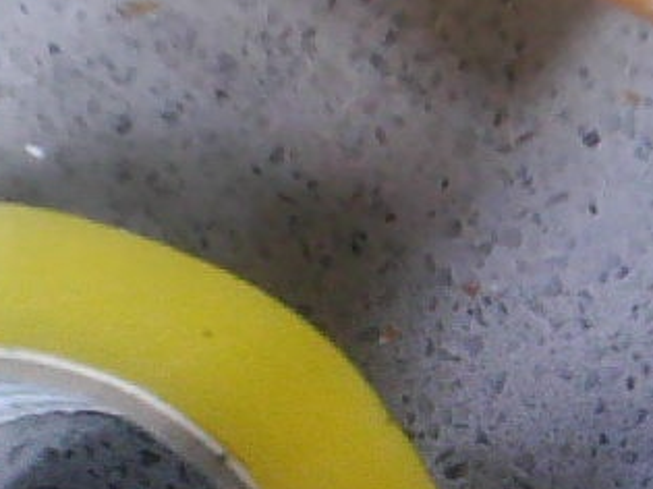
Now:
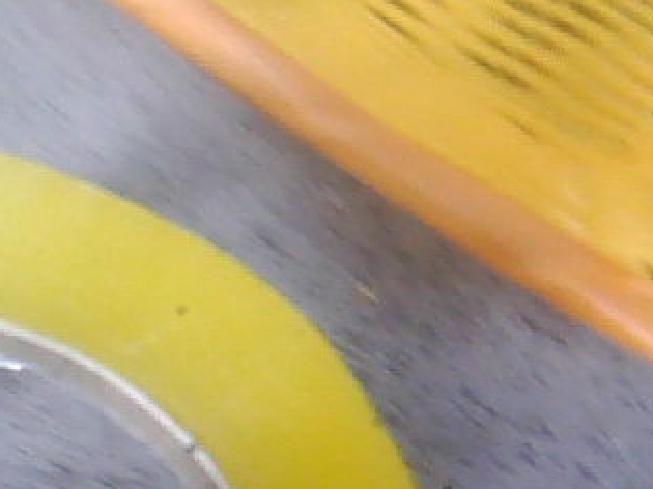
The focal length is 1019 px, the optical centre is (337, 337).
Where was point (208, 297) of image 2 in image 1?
moved
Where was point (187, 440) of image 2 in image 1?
moved
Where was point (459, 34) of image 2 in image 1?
out of view
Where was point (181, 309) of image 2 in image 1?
moved
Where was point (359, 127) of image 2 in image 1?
out of view
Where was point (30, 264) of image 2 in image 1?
moved
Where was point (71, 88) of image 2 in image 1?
out of view
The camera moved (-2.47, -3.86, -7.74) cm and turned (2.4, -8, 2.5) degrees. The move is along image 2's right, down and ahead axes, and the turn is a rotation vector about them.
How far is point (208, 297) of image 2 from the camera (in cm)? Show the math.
Same point in image 1: it moved, so can't triangulate
Depth: about 9.3 cm
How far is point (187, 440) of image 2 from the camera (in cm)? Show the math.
Same point in image 1: it moved, so can't triangulate
Depth: about 9.1 cm
